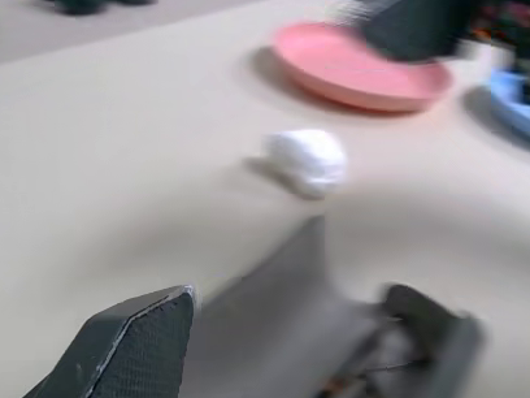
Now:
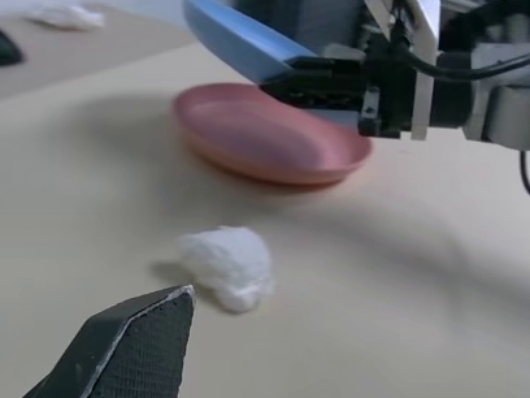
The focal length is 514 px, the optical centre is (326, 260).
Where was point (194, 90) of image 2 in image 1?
[295, 26]
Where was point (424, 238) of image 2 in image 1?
[491, 163]
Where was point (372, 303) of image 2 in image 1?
[429, 206]
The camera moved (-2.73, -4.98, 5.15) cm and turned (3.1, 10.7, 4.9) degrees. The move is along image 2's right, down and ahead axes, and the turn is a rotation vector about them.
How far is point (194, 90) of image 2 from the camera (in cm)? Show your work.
Match in image 1: (295, 26)
Lens distortion: small
Corrected for the turn = (295, 26) rotated by (-3.1, -10.7, -4.9) degrees = (179, 59)
Disparity in y = 59 - 90 = -31 px
Pixels from centre = 59 - 260 = -201 px
Depth = (focal length * move down - pixels from centre * move ahead) / disparity = (514 * (-4.98) - (-201) * 5.15) / (-31) = (-2559.72 - (-1035.15)) / (-31) = -1524.57 / (-31) = 49.2 cm
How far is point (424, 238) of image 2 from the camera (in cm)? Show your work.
Match in image 1: (491, 163)
Lens distortion: small
Corrected for the turn = (491, 163) rotated by (-3.1, -10.7, -4.9) degrees = (382, 186)
Disparity in y = 186 - 238 = -52 px
Pixels from centre = 186 - 260 = -74 px
Depth = (focal length * move down - pixels from centre * move ahead) / disparity = (514 * (-4.98) - (-74) * 5.15) / (-52) = (-2559.72 - (-381.1)) / (-52) = -2178.62 / (-52) = 41.9 cm
